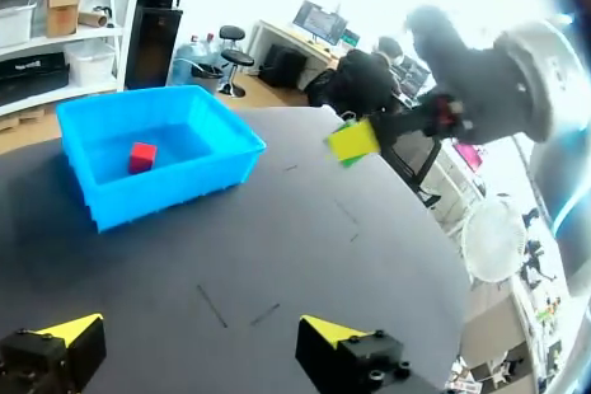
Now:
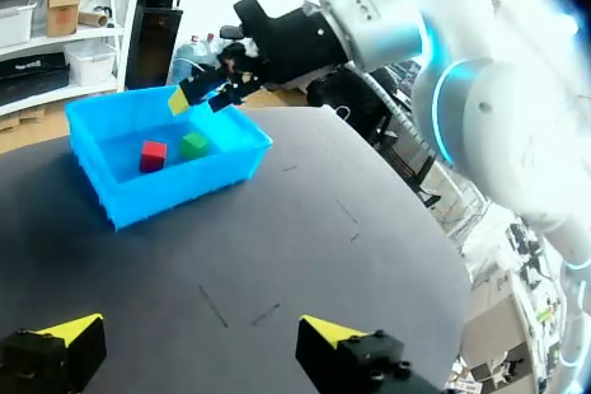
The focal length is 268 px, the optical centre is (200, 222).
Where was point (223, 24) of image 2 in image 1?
[223, 24]
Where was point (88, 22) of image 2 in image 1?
[87, 22]
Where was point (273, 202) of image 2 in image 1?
[272, 202]
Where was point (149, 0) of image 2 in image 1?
[149, 0]
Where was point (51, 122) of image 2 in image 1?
[50, 123]
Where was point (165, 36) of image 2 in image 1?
[165, 36]
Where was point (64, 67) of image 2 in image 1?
[63, 68]
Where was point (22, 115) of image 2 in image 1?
[21, 115]
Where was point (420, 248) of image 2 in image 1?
[419, 248]
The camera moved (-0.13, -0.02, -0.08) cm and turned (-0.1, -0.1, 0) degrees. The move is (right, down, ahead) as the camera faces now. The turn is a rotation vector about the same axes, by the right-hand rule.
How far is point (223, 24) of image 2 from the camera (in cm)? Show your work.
Same point in image 1: (223, 24)
Lens distortion: too large to triangulate
Estimated depth ≈ 193.1 cm
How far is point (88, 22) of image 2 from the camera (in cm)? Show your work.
Same point in image 1: (87, 22)
Lens distortion: too large to triangulate
Estimated depth ≈ 119.5 cm
